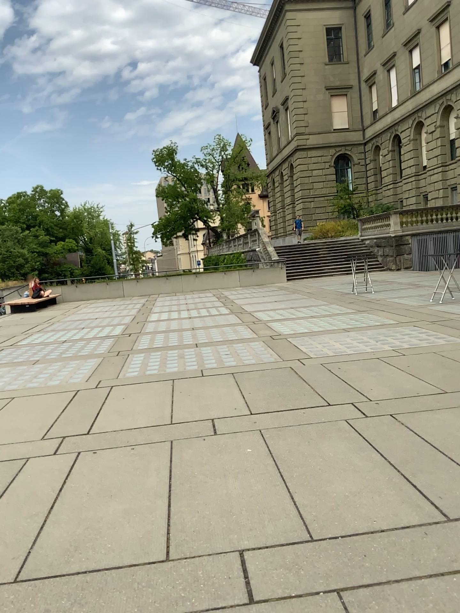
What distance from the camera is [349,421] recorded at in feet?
14.0

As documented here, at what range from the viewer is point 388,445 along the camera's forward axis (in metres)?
3.73

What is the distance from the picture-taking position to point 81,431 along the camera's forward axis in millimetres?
4574

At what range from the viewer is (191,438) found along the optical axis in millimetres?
4203

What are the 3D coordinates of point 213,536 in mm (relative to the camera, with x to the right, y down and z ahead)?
(-94, 1237, 2719)

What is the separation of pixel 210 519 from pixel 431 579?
119 cm

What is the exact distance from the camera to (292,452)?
147 inches

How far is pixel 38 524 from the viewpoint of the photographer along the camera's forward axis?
299 cm

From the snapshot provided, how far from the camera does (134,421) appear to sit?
187 inches

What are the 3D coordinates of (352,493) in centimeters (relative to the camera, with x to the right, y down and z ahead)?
(73, 113, 306)

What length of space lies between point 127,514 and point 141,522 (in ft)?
0.45

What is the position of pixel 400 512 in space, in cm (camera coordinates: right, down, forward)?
(93, 114, 280)

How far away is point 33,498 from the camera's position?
10.9ft

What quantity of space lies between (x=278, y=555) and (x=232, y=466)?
3.60 feet

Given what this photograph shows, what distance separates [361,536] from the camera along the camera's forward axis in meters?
2.60
